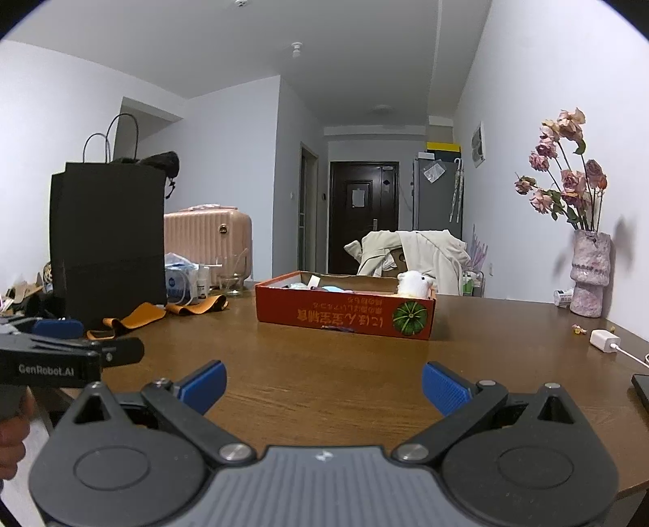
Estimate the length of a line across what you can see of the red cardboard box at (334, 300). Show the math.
Actual size ≈ 32.6 cm
Edge pixels: (255, 293), (434, 311)
Apparent size = √((434 - 255)² + (311 - 293)²) = 180 px
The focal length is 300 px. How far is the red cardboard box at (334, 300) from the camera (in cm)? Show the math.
Distance = focal length · actual size / apparent size = 300 · 32.6 / 180 = 54.3 cm
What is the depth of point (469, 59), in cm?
185.6
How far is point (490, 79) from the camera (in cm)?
152.1
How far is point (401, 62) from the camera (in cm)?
230.3
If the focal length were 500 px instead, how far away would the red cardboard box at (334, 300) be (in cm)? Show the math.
Distance = focal length · actual size / apparent size = 500 · 32.6 / 180 = 90.6 cm
